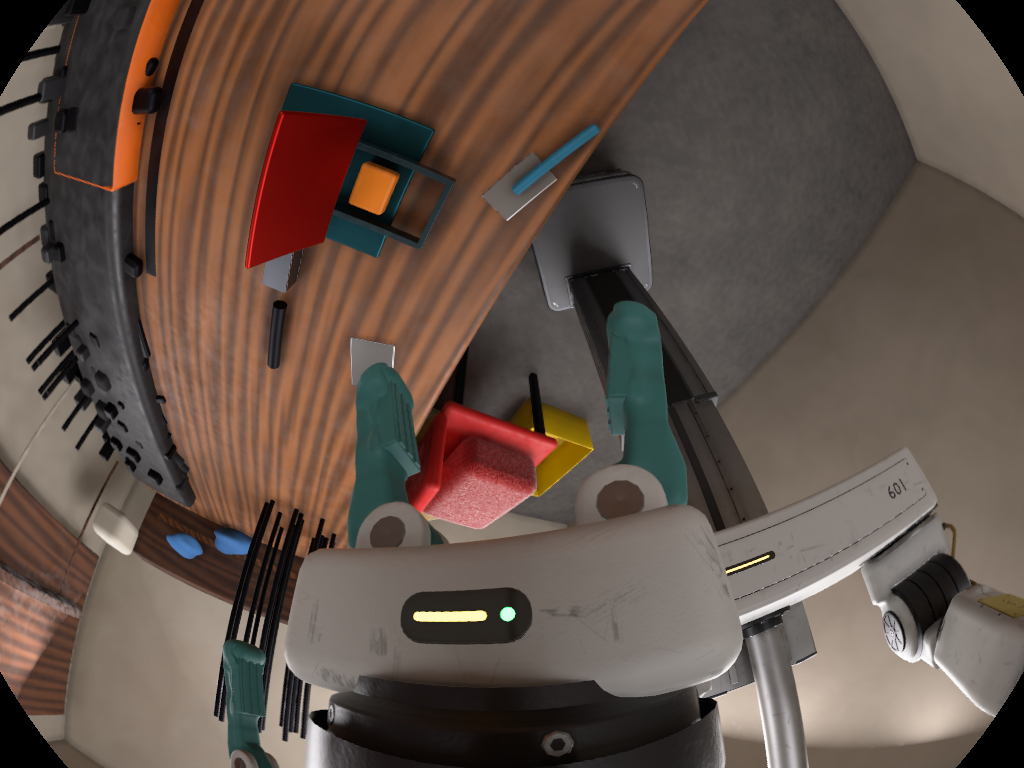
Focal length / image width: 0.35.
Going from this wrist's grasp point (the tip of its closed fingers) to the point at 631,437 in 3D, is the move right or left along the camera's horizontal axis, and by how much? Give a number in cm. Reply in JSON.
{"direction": "right", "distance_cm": 3.0}

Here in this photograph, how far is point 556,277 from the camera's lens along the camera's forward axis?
1.169 metres

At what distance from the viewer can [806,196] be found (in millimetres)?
1095

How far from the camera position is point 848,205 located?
1.074 metres

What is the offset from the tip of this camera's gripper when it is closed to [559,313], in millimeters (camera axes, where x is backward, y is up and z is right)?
(-1423, 304, 215)

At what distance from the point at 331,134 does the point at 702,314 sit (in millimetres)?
1714

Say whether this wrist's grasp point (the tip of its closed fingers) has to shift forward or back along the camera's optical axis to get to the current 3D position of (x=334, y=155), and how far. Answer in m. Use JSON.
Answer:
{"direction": "forward", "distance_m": 0.172}

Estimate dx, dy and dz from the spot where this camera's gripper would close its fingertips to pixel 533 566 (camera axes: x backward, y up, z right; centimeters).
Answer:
(7.9, -3.5, 0.6)

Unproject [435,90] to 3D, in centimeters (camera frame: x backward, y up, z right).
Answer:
(-31.8, 35.6, -9.3)

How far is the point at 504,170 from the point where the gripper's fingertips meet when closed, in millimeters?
379

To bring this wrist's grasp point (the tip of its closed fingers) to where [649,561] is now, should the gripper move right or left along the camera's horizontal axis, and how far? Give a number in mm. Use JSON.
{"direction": "right", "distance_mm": 21}

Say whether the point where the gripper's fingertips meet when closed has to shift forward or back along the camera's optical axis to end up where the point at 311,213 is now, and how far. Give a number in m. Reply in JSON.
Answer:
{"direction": "forward", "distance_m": 0.207}

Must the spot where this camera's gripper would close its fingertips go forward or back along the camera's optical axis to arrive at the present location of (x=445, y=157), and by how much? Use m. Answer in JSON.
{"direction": "forward", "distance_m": 0.257}

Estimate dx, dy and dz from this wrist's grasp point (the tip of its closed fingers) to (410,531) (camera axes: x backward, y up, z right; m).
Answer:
(0.053, -0.042, -0.018)

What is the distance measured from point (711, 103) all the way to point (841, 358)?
1.392 metres

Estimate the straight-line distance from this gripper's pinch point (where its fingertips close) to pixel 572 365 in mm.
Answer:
1654

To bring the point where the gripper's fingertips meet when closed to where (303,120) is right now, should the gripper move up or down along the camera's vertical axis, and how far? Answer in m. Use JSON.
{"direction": "up", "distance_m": 0.231}

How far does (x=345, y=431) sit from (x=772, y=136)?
1.876 m

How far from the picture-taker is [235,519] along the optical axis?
3.536ft

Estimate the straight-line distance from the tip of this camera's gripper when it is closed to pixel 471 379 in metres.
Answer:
1.672
